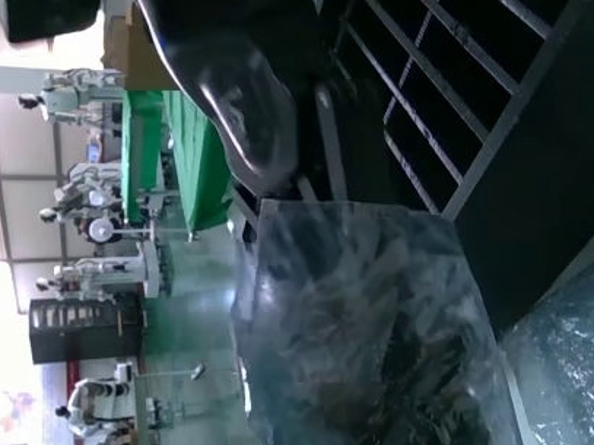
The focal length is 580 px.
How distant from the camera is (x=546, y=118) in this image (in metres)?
0.361

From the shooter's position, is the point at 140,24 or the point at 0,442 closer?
the point at 140,24

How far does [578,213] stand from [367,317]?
10.96 inches

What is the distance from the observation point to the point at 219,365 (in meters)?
4.627

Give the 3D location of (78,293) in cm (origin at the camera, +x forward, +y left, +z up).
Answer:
(665.7, 263.1, -85.6)

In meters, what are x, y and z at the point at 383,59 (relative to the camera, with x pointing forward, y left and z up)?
(0.570, -0.081, 0.156)

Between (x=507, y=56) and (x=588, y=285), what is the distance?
0.612 ft

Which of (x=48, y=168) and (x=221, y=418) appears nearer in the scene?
(x=221, y=418)

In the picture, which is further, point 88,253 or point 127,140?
point 88,253

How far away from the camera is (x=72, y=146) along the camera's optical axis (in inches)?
276.94

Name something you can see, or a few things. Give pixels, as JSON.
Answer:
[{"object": "bag", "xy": [386, 355]}]

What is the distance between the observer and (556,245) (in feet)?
1.461

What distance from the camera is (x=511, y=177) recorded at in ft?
1.263

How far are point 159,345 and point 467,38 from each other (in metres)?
7.019

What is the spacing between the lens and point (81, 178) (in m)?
5.874

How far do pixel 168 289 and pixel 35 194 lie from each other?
2439 mm

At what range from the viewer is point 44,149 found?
6.952 m

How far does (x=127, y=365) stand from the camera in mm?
4680
